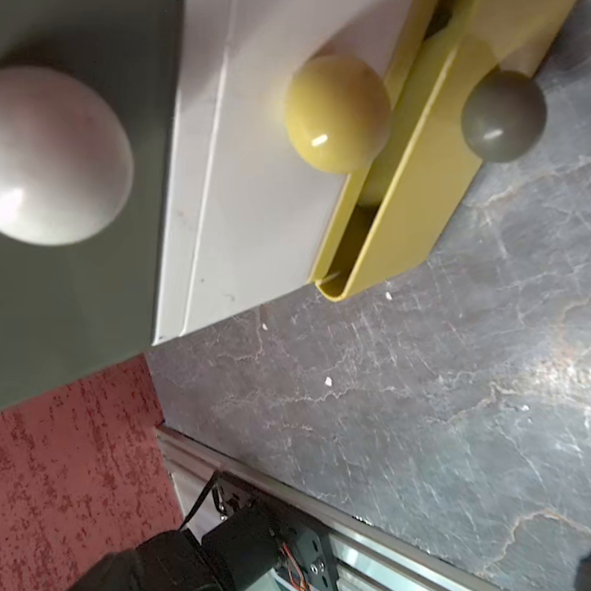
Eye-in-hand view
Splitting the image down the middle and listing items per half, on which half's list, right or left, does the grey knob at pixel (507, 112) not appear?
left
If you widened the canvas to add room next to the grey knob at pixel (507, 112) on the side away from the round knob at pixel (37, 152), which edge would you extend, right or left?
right
